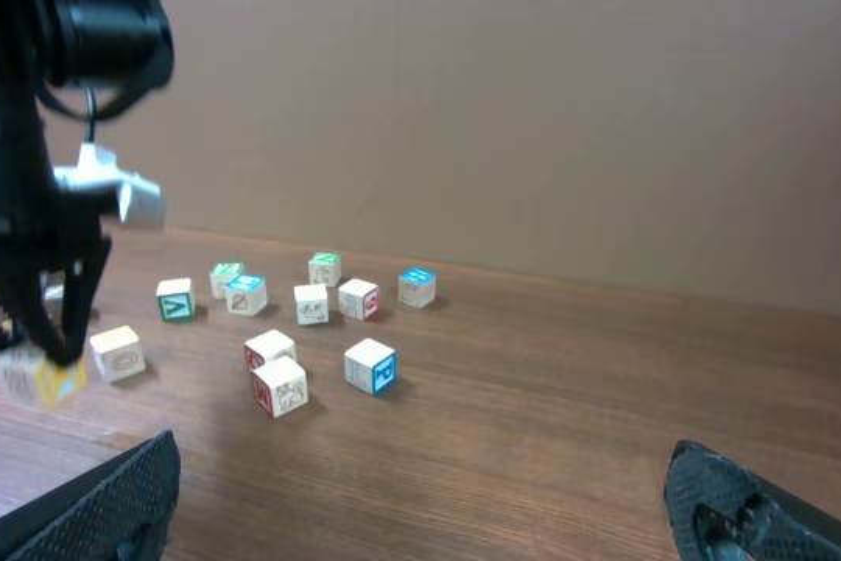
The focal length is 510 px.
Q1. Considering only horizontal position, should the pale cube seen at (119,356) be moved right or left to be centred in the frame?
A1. right

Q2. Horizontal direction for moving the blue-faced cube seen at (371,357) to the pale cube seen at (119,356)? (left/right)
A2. left

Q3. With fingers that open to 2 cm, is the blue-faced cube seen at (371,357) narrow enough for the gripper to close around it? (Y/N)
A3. N

